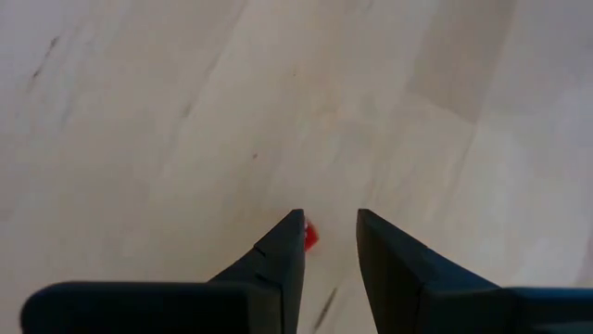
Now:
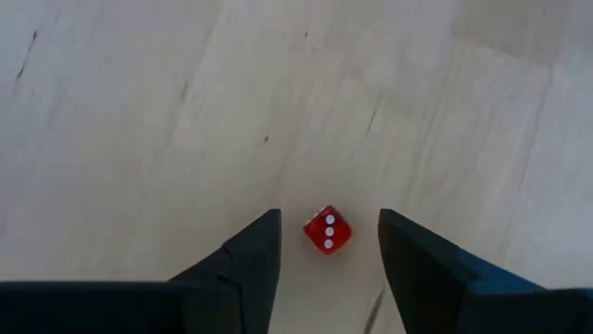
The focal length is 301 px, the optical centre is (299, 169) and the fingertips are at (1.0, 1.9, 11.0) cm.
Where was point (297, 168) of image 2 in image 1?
[278, 181]
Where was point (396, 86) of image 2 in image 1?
[360, 123]
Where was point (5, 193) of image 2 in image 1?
[7, 187]
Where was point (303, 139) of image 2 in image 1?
[285, 158]
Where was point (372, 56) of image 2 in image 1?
[345, 97]
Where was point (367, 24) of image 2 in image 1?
[344, 72]
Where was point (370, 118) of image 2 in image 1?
[338, 145]
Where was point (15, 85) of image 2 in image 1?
[30, 84]
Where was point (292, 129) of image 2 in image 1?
[276, 149]
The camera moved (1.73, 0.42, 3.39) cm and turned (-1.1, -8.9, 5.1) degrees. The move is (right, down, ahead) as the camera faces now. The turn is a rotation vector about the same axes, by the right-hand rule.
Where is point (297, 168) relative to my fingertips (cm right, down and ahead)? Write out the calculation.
In image 1: (278, 181)
Lens distortion: small
Corrected for the turn = (278, 181) rotated by (1.1, 8.9, -5.1) degrees = (326, 175)
Parallax in x = 326 - 297 = 29 px
Pixels from centre = 326 - 299 = 27 px
Depth = (focal length · move right - pixels from centre · move ahead) / parallax = (301 · 1.73 - 27 · 3.39) / 29 = (520.73 - 91.53) / 29 = 429.2 / 29 = 14.8 cm
Right of the camera = (x - centre x) · depth / focal length = (297 - 299) · 14.8 / 301 = -0.1 cm
Down from the camera = (y - centre y) · depth / focal length = (168 - 169) · 14.8 / 301 = 0.0 cm
From the fingertips = (right, down, depth) - fingertips = (-0.1, 0.0, 14.8) - (1.0, 1.9, 11.0) = (-1.1, -1.9, 3.8) cm
Between the fingers? no
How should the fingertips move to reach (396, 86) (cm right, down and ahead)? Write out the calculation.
In image 1: (360, 123)
Lens distortion: small
Corrected for the turn = (360, 123) rotated by (1.1, 8.9, -5.1) degrees = (406, 107)
Parallax in y = 107 - 86 = 21 px
Pixels from centre = 107 - 169 = -62 px
Depth = (focal length · move down - pixels from centre · move ahead) / parallax = (301 · 0.42 - (-62) · 3.39) / 21 = (126.42 - (-210.18)) / 21 = 336.6 / 21 = 16.0 cm
Right of the camera = (x - centre x) · depth / focal length = (396 - 299) · 16.0 / 301 = 5.2 cm
Down from the camera = (y - centre y) · depth / focal length = (86 - 169) · 16.0 / 301 = -4.4 cm
From the fingertips = (right, down, depth) - fingertips = (5.2, -4.4, 16.0) - (1.0, 1.9, 11.0) = (4.2, -6.3, 5.0) cm
Between the fingers? no
